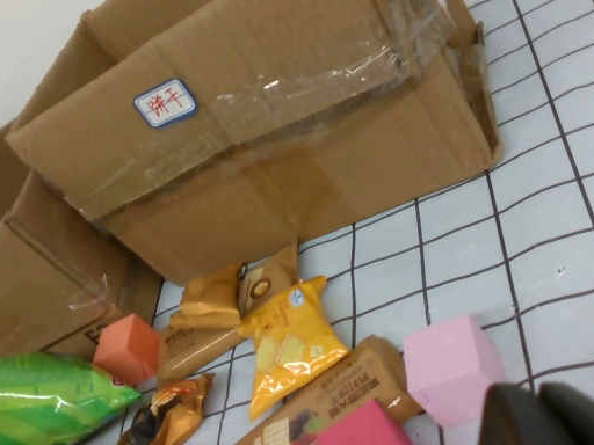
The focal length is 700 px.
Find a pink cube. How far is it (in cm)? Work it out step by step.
Location: (451, 370)
Edges: (451, 319), (473, 420)
Apparent span = sqrt((473 - 451)^2 + (420 - 319)^2) = 103 px
Physical span: about 5.0 cm
Depth = focal length * physical span / apparent span = 700 * 5.0 / 103 = 34.0 cm
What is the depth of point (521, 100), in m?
0.480
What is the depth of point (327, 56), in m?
0.388
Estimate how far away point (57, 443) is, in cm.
47.0
